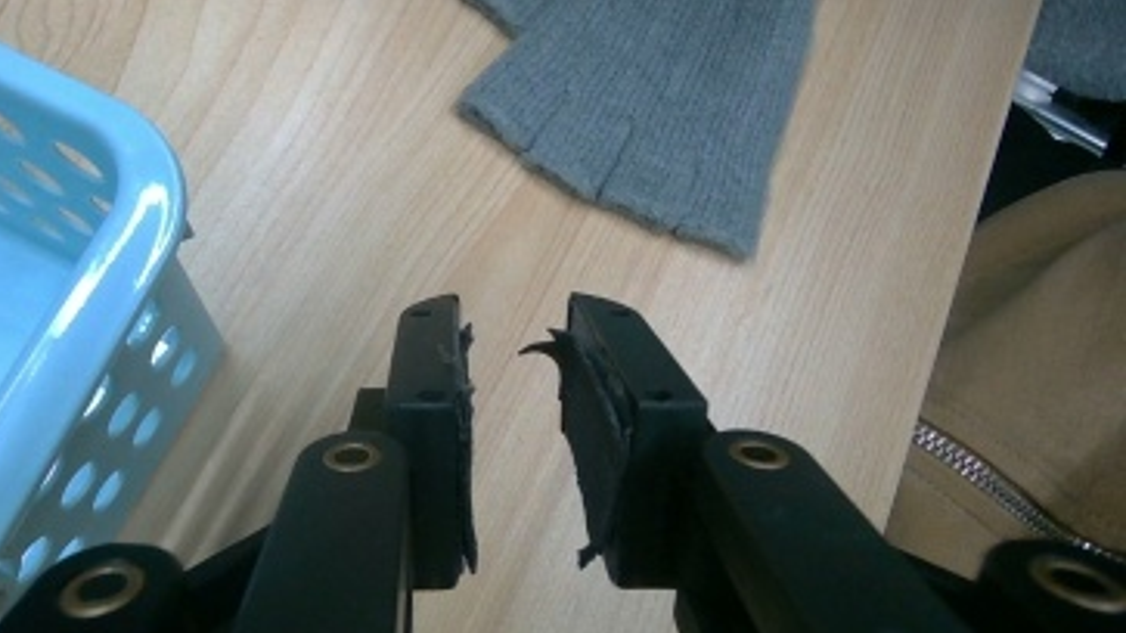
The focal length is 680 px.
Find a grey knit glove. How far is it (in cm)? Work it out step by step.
Location: (634, 94)
Edge pixels: (499, 61), (783, 127)
Size in pixels = sqrt((783 - 499)**2 + (127 - 61)**2) = 292 px
True size ~ 9.1 cm
Distance from the camera = focal length * true size / size in pixels = 680 * 9.1 / 292 = 21.2 cm
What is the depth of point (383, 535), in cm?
6.5
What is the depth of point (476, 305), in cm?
18.4
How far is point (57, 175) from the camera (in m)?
0.12
